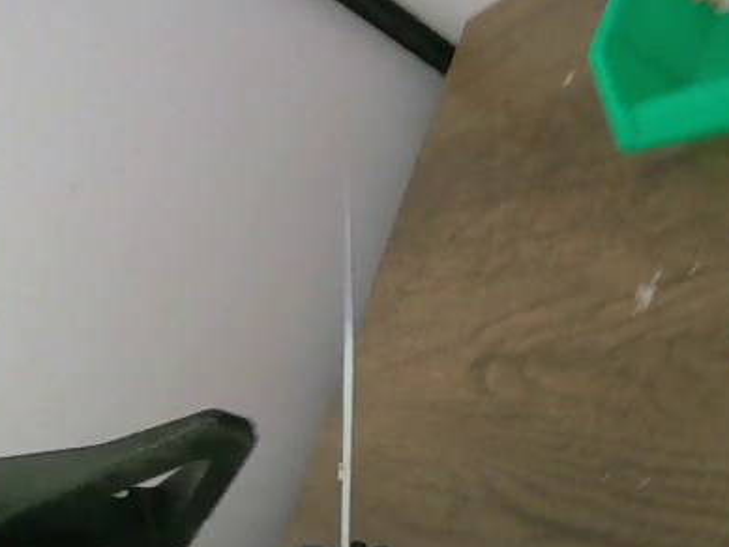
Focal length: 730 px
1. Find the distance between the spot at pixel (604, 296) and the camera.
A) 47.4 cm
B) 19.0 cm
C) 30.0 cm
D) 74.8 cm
A
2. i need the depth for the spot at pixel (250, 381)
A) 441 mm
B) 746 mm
B
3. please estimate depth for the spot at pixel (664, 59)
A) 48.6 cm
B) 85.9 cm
A
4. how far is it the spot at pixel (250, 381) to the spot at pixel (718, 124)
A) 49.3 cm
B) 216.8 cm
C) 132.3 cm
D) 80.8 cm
A
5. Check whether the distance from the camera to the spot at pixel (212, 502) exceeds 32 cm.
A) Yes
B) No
B
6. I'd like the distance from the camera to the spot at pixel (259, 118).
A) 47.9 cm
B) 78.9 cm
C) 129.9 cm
B
